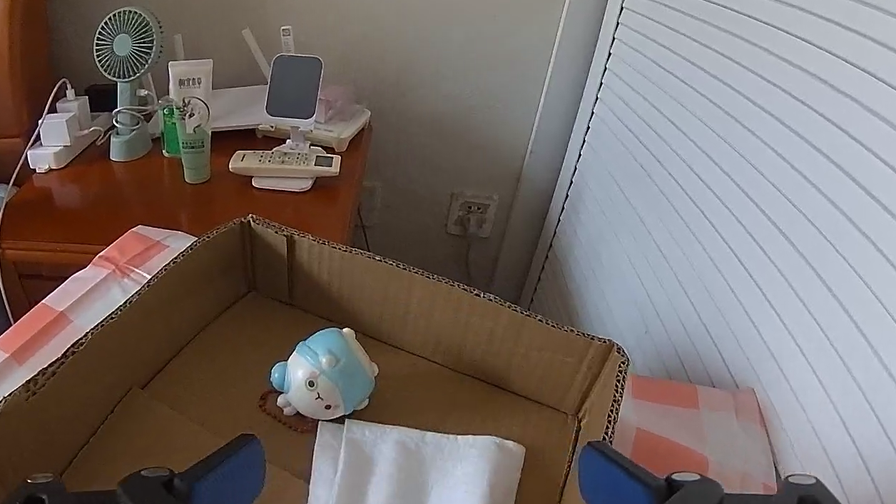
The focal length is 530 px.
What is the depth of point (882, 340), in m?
0.24
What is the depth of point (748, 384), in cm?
37.3
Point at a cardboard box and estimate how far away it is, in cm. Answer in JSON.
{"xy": [165, 380], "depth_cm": 28.6}
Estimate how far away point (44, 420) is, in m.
0.21
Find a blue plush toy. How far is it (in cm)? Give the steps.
Location: (324, 380)
Edges: (299, 343), (346, 414)
Size in the image = sqrt((346 - 299)^2 + (414 - 343)^2) = 85 px
Real size ≈ 4.3 cm
Distance from the camera = focal length * real size / size in the image = 530 * 4.3 / 85 = 26.8 cm
